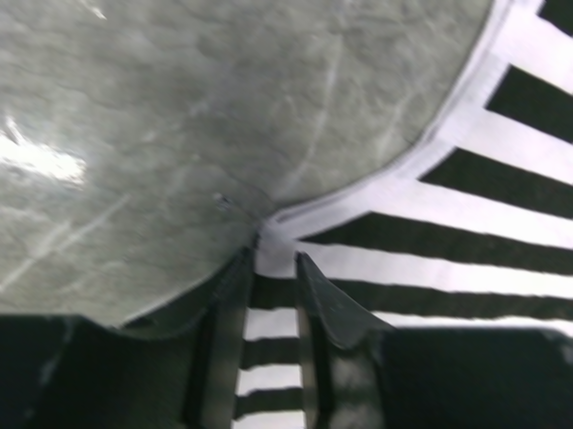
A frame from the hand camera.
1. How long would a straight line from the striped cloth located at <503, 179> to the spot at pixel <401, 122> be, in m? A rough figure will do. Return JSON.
{"answer_m": 0.07}
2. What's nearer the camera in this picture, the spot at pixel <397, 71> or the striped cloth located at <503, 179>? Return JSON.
{"answer": "spot at pixel <397, 71>"}
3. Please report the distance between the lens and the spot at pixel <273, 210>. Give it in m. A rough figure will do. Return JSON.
{"answer_m": 0.15}
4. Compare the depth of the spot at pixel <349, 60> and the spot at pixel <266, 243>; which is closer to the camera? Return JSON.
{"answer": "spot at pixel <349, 60>"}
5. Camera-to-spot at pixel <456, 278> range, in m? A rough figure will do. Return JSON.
{"answer_m": 0.20}
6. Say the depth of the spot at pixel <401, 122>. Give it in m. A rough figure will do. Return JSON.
{"answer_m": 0.15}
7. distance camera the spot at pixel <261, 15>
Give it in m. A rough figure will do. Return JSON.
{"answer_m": 0.11}
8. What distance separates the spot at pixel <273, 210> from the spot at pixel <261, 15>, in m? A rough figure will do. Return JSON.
{"answer_m": 0.07}
